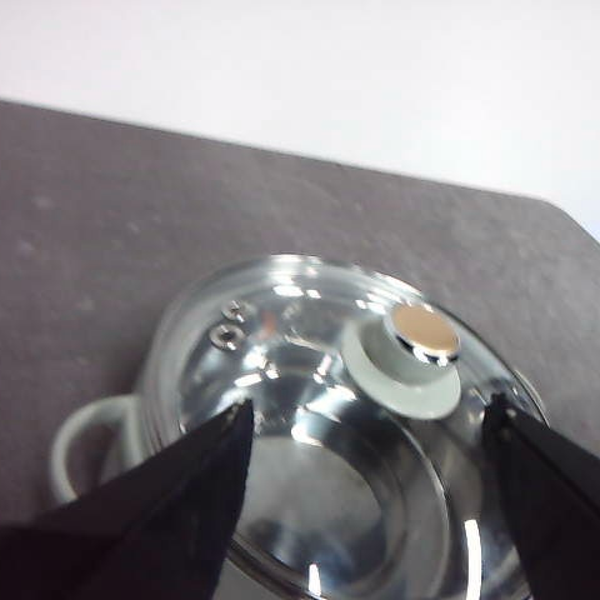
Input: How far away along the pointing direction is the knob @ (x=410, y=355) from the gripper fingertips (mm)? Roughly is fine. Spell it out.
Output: one hundred thirty-three millimetres
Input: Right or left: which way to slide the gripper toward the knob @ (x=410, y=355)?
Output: right
